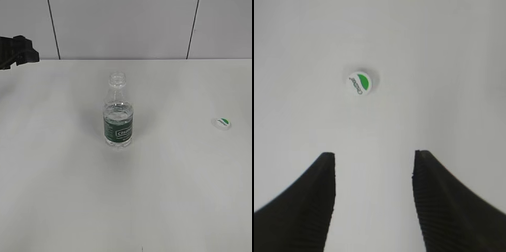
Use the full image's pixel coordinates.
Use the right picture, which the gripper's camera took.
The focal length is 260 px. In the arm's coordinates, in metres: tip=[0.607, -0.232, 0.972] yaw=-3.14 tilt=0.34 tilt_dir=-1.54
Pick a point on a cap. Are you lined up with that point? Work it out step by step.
Cap: pixel (360, 83)
Where the gripper would land: (374, 124)
Offset right in the image ≈ -0.015 m
Offset up in the image ≈ 0.048 m
Image right, in the arm's axes = (cos(yaw), sin(yaw)) = (cos(-3.14), sin(-3.14)) = (-1.000, -0.002)
Image up, in the arm's axes = (-sin(yaw), cos(yaw)) = (0.002, -1.000)
Move = offset right × image right + offset up × image up = -0.015 × (-1.000, -0.002) + 0.048 × (0.002, -1.000) = (0.015, -0.048) m
New position = tip + move = (0.607, -0.232) + (0.015, -0.048) = (0.622, -0.280) m
Length of the move = √(0.015² + (-0.048)²) = 0.050 m
Lined up (within 0.02 m)? 0.050 ≥ 0.02, so no
